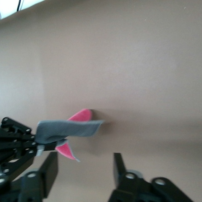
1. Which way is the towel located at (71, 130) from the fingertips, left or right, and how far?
Left 35 mm.
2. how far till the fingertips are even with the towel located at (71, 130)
136 mm.
